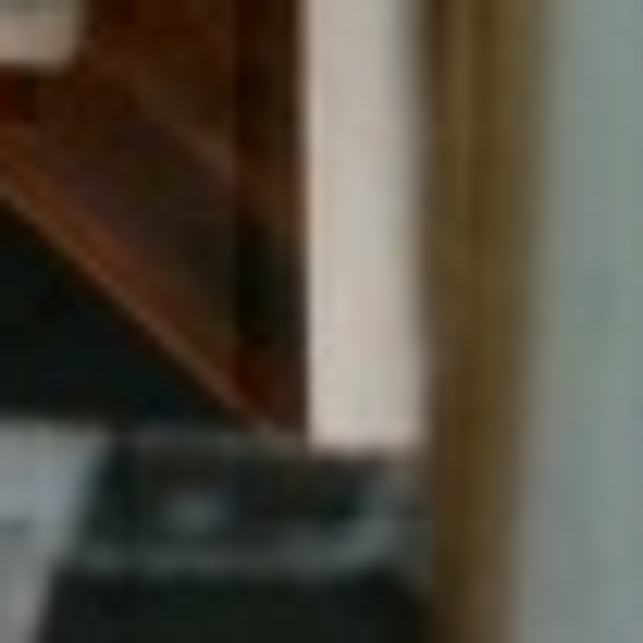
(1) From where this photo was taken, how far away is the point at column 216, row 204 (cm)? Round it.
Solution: Approximately 37 cm
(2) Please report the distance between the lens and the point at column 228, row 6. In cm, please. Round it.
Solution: Approximately 34 cm
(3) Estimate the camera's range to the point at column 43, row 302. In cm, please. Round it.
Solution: Approximately 52 cm
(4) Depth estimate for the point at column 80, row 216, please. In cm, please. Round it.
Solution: Approximately 38 cm
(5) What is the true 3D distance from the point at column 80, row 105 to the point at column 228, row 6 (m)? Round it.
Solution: Approximately 0.04 m
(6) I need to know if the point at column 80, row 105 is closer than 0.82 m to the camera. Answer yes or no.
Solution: Yes
